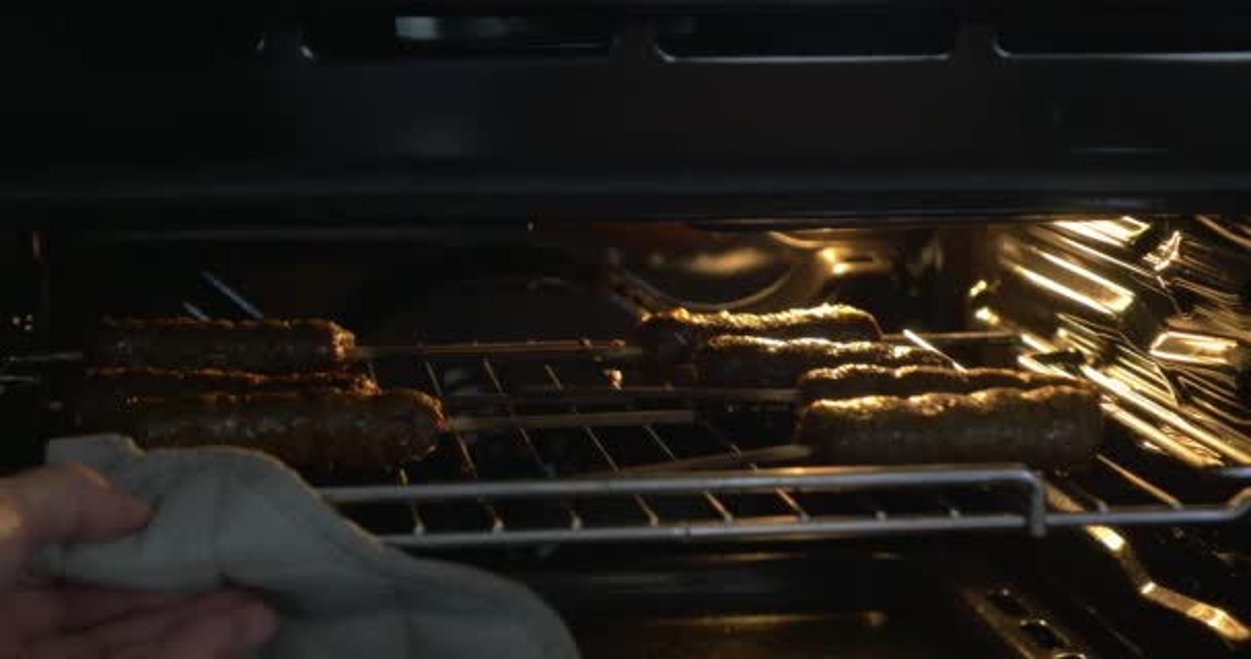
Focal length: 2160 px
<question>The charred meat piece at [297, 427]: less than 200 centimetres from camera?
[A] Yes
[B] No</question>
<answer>A</answer>
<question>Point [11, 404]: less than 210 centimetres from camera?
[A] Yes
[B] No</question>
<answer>A</answer>
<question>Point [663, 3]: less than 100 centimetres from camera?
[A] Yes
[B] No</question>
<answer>A</answer>
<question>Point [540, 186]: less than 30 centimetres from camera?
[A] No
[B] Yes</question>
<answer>A</answer>
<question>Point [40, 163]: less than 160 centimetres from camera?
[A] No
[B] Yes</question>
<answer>B</answer>
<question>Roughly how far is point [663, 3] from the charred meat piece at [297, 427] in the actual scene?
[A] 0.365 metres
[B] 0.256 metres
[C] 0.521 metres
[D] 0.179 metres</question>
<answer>B</answer>
